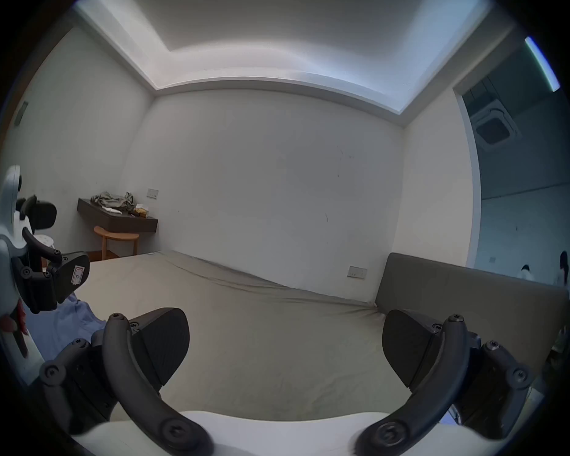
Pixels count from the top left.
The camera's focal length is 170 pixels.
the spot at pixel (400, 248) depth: 127.0 cm
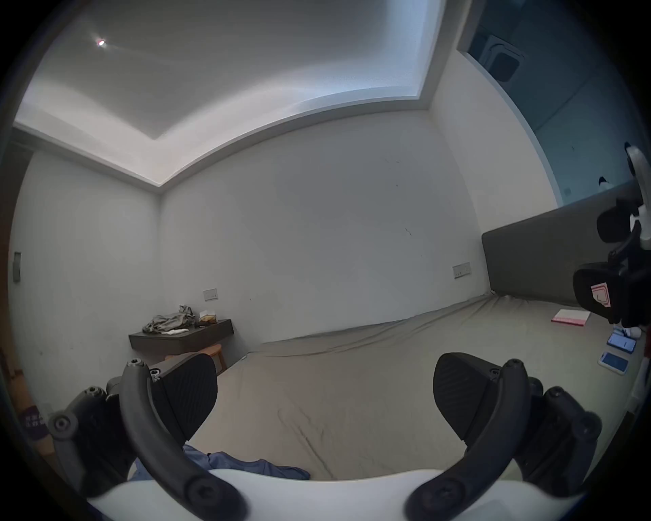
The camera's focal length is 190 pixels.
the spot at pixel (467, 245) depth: 130.9 cm
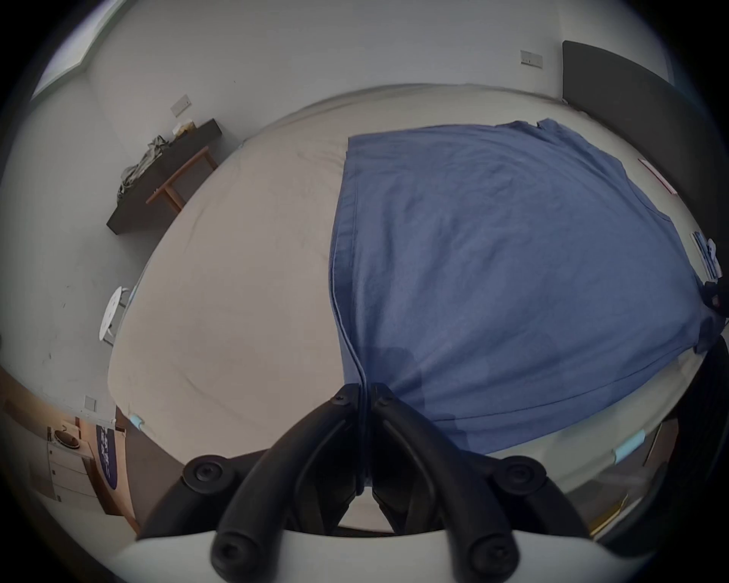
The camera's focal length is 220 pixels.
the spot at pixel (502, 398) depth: 11.5 cm
